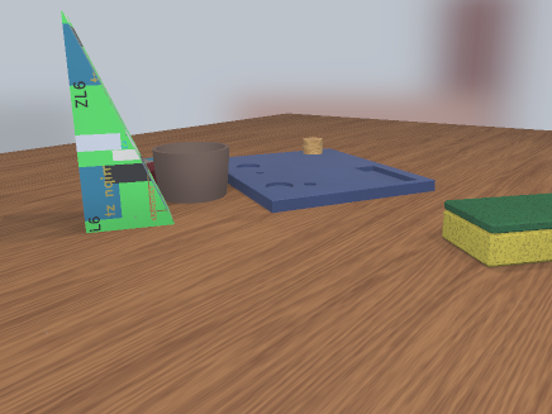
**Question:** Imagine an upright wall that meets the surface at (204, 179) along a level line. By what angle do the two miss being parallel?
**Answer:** About 6 degrees.

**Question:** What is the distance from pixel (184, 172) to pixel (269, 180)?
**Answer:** About 8.8 centimeters.

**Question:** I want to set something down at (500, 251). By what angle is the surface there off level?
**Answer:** About 90 degrees.

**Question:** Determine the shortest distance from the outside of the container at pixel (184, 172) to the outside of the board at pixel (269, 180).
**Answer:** About 1.2 centimeters.

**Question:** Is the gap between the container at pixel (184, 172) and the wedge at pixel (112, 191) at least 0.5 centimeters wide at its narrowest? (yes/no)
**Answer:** Yes.

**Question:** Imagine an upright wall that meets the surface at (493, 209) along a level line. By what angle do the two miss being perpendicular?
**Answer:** About 0 degrees.

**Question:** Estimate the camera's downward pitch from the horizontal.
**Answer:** About 16 degrees.

